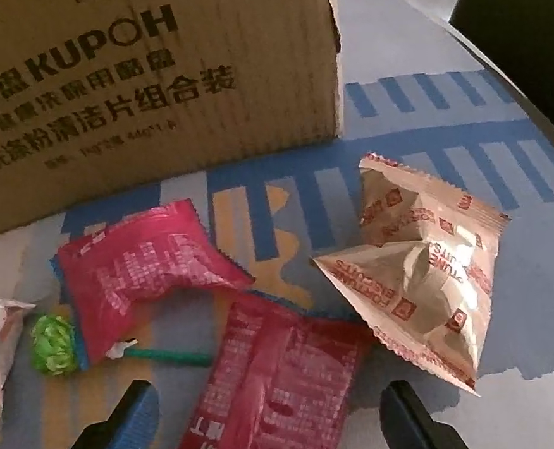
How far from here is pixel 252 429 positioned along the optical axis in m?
0.107

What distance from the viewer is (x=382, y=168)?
0.487 feet

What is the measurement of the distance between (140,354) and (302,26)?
145mm

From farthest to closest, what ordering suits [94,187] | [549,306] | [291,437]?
[94,187] > [549,306] > [291,437]

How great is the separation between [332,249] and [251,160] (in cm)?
6.9

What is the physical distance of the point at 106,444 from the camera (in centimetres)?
7.4

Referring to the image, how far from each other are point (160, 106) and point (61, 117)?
47mm

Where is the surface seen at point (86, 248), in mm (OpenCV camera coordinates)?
(-76, 8, 143)

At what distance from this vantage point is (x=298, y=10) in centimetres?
13.5

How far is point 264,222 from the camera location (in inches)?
6.89

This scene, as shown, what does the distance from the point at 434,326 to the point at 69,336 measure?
0.132m

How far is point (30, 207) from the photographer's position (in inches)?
7.62

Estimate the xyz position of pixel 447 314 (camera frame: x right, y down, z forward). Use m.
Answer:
(0.050, 0.025, 0.105)

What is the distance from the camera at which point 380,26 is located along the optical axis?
28.2 cm

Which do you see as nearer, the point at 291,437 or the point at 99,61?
the point at 291,437

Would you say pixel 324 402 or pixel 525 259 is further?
pixel 525 259

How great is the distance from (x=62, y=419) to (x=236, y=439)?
0.273ft

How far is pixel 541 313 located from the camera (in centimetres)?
12.8

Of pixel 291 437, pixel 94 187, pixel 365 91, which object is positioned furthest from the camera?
pixel 365 91

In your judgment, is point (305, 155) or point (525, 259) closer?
point (525, 259)

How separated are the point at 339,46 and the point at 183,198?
0.343 feet

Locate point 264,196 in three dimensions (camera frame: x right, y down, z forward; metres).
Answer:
(-0.006, -0.013, 0.184)

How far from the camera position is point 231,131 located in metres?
0.182
